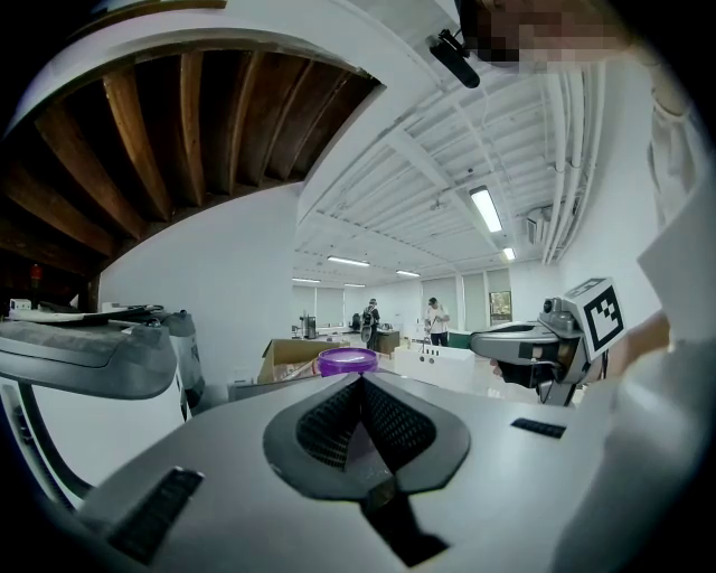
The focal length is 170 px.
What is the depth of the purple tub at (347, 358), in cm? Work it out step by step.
True size: about 16.1 cm
Edge pixels: (316, 363), (376, 357)
Size in the image = sqrt((376 - 316)^2 + (363 - 357)^2) = 60 px
Depth = focal length * true size / size in the image = 170 * 16.1 / 60 = 45.6 cm
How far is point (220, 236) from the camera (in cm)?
116.5
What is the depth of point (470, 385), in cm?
239.3
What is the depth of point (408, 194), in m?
2.038
